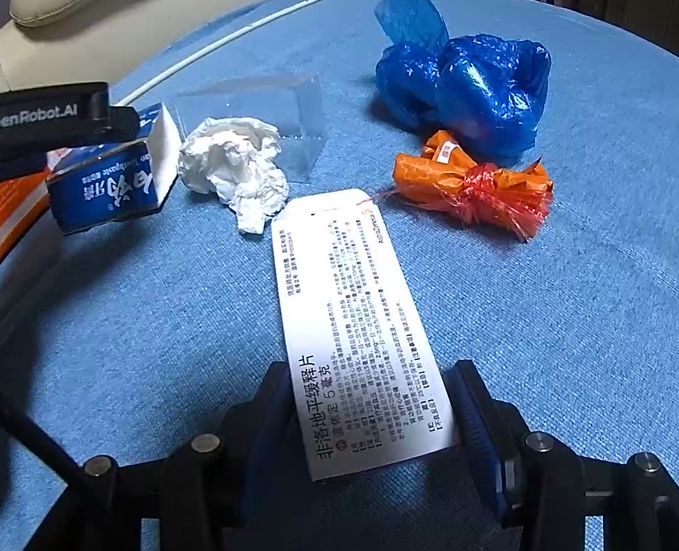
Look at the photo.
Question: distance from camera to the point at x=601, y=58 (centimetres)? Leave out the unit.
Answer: 26.8

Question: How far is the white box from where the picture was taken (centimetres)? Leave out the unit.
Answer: 13.4

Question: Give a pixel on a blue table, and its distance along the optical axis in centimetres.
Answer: x=640, y=298, 12.7 centimeters

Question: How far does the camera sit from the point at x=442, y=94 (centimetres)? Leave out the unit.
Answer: 16.6

